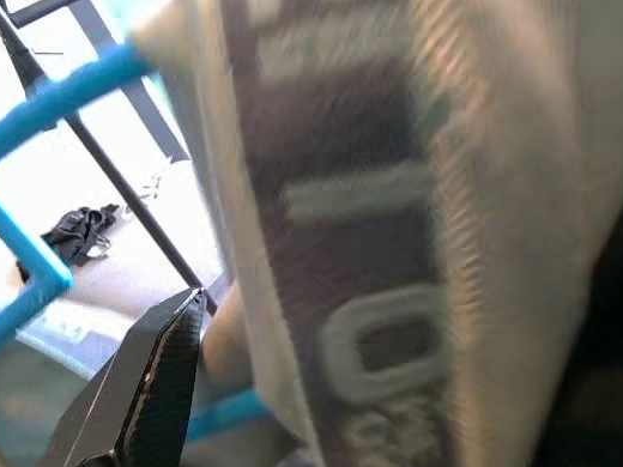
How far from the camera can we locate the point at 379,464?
69 mm

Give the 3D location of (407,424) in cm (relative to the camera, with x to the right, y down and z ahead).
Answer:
(1.3, 2.7, 6.7)

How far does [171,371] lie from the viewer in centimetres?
8.1

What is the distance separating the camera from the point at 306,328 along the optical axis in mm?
66

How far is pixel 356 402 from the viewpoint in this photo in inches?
2.61

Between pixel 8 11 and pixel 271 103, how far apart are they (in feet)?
2.074

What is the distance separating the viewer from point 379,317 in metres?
0.063

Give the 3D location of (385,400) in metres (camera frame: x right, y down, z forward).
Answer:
(0.010, 0.023, 0.066)

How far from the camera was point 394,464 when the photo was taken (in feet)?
0.224

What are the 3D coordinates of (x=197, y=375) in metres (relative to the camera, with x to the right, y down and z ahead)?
(-0.023, 0.029, 0.097)

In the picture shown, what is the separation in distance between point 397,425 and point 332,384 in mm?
11

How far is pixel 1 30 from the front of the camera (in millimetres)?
522

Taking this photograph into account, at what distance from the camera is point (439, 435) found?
0.067m

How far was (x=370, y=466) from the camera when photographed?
69mm
